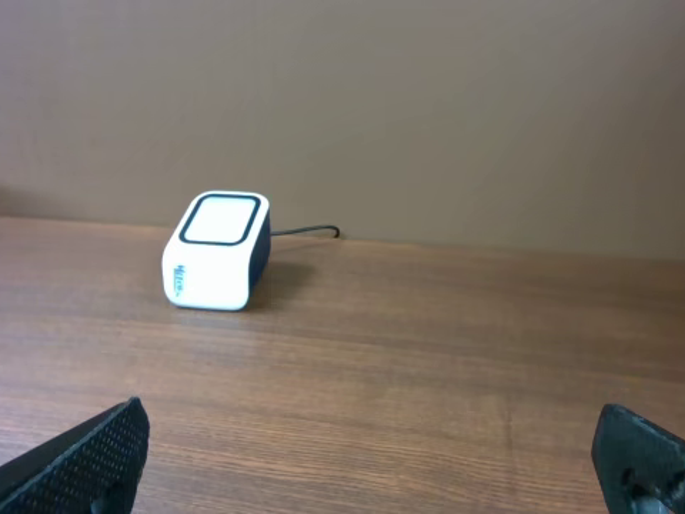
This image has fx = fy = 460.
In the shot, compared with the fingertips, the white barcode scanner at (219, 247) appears higher.
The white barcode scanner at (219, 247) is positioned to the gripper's left.
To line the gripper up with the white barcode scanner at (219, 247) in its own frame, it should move 15.2 centimeters to the left and 11.0 centimeters down.
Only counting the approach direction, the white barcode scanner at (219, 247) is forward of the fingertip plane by 34.4 centimeters.
